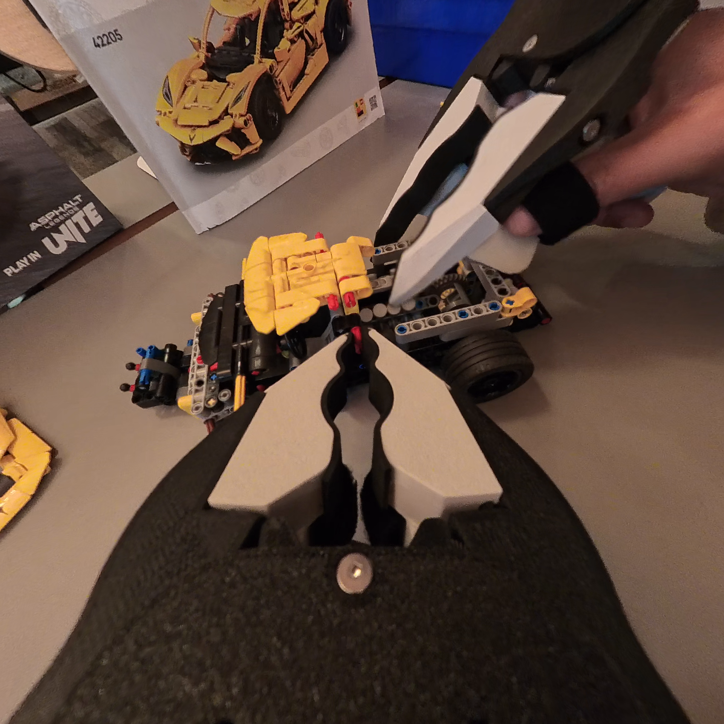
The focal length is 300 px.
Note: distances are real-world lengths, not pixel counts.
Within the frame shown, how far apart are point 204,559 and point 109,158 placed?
2863 millimetres

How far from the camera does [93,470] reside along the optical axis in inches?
7.46

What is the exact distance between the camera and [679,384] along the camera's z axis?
170 millimetres

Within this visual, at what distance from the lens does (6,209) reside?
0.25 m

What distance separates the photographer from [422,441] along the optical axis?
0.08 m

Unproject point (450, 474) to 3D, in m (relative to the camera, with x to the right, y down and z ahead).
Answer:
(0.020, 0.026, 0.070)

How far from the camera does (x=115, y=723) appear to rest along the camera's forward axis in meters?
0.04

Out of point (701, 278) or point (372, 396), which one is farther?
point (701, 278)

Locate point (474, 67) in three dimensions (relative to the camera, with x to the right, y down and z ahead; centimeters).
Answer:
(5.7, -14.9, 15.4)

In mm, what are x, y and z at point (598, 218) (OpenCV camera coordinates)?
(130, -78, 167)

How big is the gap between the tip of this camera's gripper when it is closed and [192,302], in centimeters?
17.6

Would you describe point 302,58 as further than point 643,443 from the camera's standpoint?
Yes

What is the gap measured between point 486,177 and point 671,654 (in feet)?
0.67

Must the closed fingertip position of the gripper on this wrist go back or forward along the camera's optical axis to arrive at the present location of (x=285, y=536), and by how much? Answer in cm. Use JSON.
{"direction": "back", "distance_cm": 9.5}

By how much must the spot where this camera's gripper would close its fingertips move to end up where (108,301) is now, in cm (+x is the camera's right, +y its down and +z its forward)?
(-22.2, -3.8, 11.3)

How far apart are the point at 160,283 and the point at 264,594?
0.30 metres

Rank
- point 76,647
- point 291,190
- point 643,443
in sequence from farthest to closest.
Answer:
point 291,190 > point 643,443 > point 76,647

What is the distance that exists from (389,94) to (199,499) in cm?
51.3

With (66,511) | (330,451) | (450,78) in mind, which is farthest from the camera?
(450,78)

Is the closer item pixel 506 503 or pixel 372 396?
pixel 506 503

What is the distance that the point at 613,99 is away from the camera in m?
0.10

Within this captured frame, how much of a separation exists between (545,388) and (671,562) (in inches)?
3.54

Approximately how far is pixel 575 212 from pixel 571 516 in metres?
0.12

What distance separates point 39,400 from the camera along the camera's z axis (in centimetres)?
22.2

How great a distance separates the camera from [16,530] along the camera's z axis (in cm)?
17.6

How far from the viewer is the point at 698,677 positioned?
0.12m

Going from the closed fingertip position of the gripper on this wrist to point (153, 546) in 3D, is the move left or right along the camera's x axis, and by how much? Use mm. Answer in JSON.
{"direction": "left", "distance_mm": 39}
